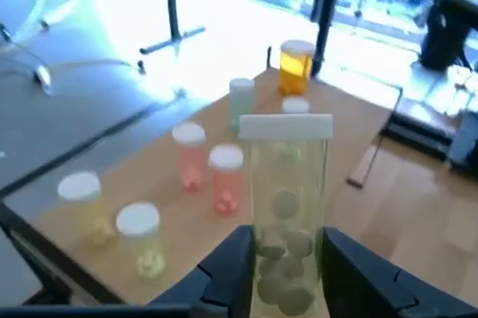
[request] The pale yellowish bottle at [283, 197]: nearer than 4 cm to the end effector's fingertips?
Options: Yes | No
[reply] Yes
